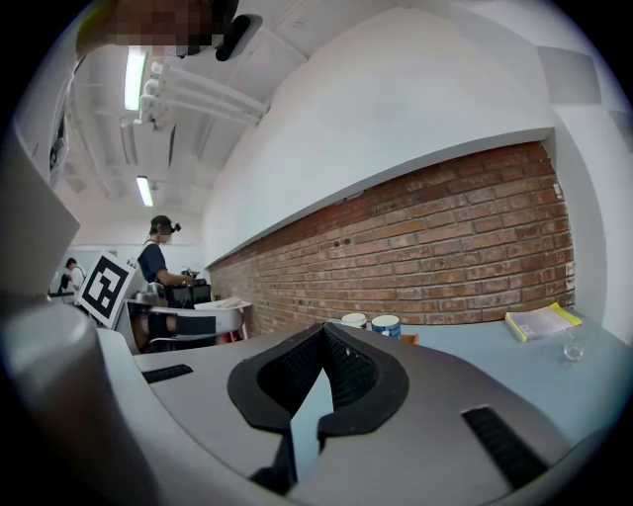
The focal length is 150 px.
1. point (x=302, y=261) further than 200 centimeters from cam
no
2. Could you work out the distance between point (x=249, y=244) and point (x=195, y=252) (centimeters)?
Straight line: 301.0 centimeters.
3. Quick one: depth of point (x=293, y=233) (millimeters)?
1088 millimeters, roughly.
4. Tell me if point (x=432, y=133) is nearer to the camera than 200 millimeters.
no
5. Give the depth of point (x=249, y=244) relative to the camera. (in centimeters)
Point (x=249, y=244) sits about 160.1 centimeters away.
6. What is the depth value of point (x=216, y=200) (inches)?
About 95.3 inches.
